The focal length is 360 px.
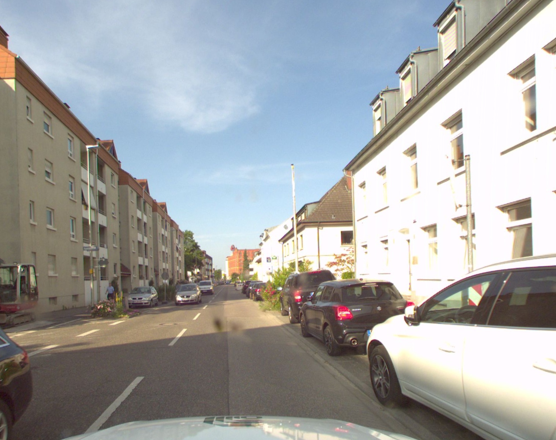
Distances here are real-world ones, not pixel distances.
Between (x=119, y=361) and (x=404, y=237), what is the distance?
530 inches

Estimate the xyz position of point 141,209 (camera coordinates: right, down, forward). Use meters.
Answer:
(-17.02, -1.40, 43.20)

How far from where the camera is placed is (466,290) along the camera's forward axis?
323 centimetres

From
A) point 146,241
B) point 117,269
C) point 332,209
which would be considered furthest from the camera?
point 146,241

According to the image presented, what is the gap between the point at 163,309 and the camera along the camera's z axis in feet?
64.8

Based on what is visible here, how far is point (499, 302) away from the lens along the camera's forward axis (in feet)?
9.12

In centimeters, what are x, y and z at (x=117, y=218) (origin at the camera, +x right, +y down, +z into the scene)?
(-1541, -27, 3288)

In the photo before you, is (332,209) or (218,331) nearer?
(218,331)

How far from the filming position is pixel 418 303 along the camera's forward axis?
3859mm

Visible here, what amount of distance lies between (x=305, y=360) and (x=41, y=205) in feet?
62.7

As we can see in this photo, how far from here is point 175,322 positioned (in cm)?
1299

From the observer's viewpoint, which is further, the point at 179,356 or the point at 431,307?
the point at 179,356

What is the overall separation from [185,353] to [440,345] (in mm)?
5395

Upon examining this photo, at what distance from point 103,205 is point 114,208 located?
7.89 ft

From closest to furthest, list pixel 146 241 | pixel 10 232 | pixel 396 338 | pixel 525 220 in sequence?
pixel 396 338 → pixel 525 220 → pixel 10 232 → pixel 146 241

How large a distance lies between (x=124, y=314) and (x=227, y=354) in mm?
10863

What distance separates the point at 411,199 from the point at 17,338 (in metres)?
14.8

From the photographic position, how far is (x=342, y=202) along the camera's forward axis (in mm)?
38923

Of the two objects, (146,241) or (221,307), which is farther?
(146,241)

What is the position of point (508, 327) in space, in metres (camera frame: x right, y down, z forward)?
(1.54, 0.73, 2.59)

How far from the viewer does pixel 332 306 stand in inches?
274

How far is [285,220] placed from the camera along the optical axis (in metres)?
62.7

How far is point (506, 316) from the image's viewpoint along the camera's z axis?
8.64 ft
